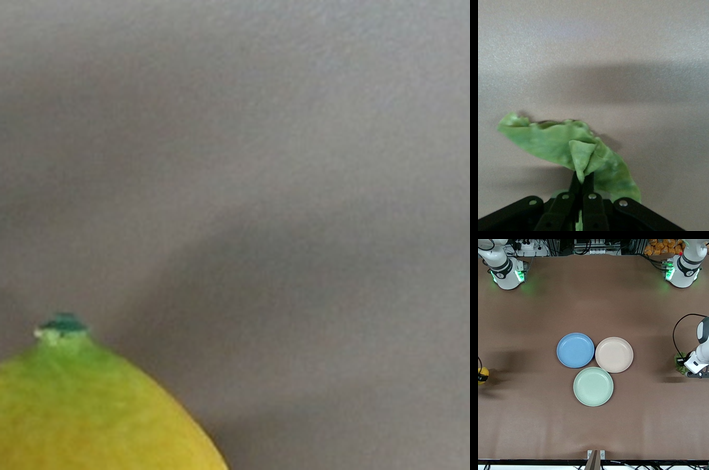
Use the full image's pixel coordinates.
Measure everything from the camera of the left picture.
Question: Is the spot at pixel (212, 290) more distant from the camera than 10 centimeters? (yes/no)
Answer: Yes.

